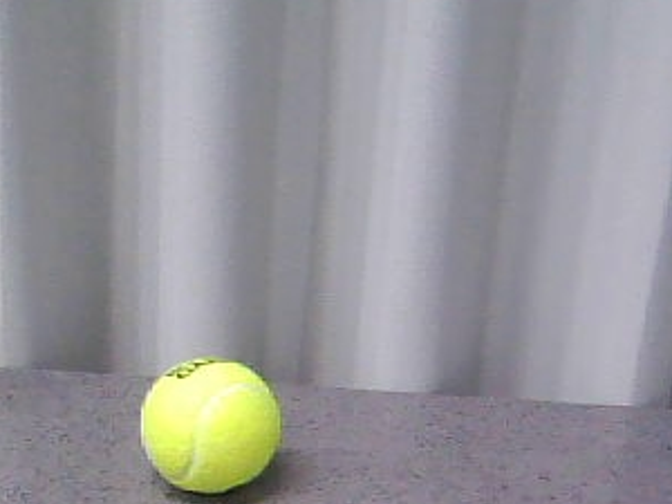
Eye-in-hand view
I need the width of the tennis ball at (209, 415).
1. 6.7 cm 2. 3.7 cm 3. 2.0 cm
1.
